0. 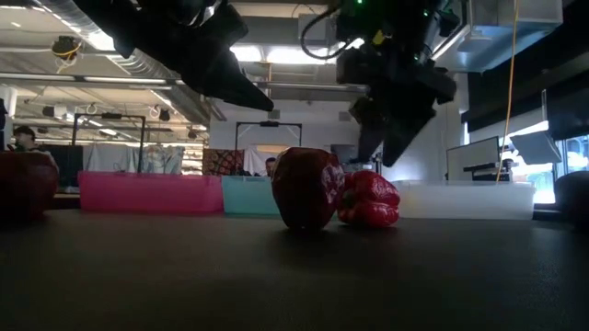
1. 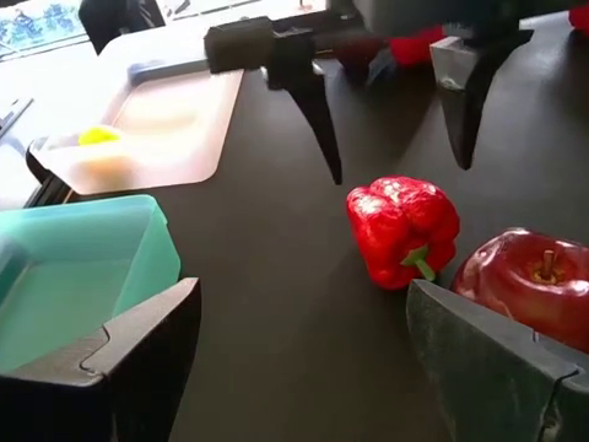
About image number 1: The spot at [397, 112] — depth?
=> About 0.406 m.
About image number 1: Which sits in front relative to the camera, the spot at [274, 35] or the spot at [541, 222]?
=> The spot at [274, 35].
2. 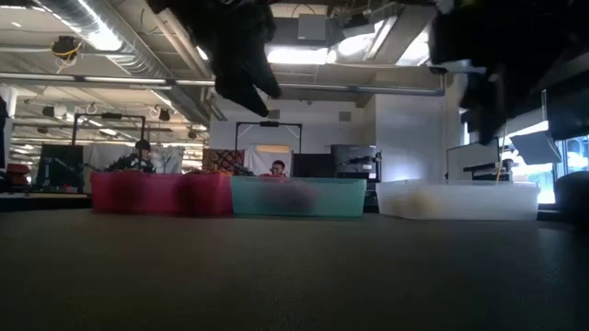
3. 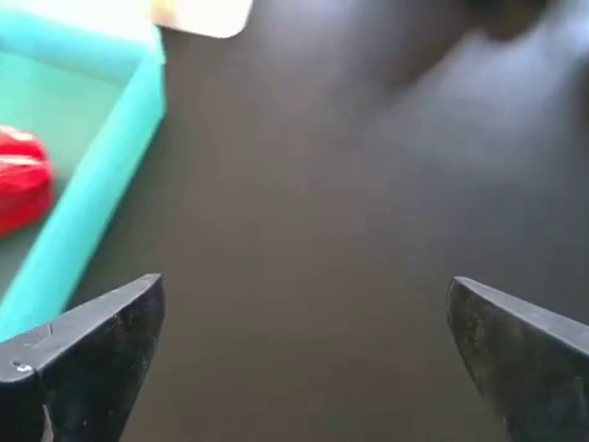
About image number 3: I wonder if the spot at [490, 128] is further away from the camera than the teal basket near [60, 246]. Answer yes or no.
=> Yes.
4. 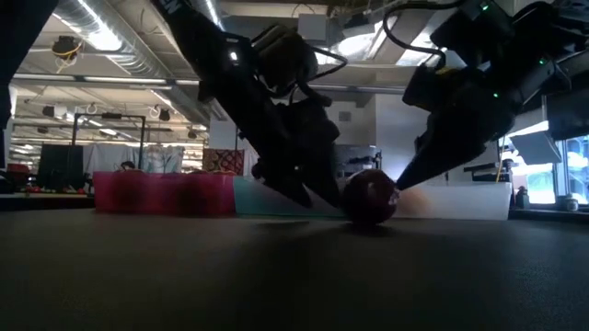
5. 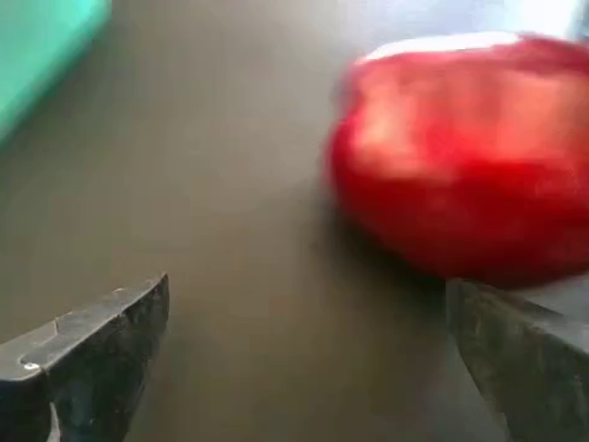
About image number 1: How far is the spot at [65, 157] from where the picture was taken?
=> Roughly 0.382 m.
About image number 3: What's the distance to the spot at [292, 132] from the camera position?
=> I'd say 0.309 m.
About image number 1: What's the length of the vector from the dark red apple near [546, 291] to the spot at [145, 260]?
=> ~0.224 m
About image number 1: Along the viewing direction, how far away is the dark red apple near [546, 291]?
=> Estimated at 0.171 m.
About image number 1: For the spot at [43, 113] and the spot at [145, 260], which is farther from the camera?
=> I think the spot at [43, 113].
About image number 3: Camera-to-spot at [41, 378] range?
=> Roughly 0.057 m from the viewpoint.
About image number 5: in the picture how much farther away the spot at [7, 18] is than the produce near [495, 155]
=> I'd say 0.034 m.
